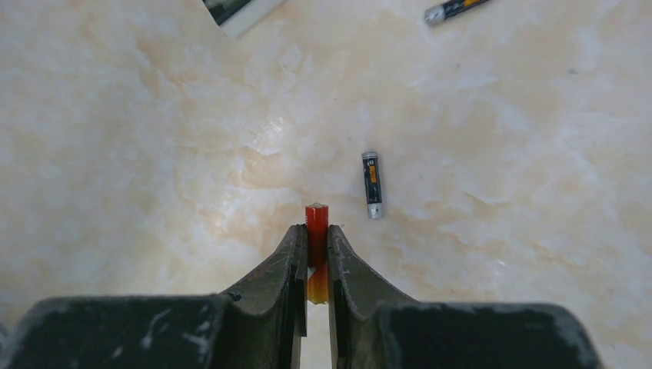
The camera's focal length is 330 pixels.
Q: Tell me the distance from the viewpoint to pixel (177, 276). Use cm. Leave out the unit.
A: 24.6
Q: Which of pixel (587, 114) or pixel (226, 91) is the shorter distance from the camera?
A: pixel (587, 114)
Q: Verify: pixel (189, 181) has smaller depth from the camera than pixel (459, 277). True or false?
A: False
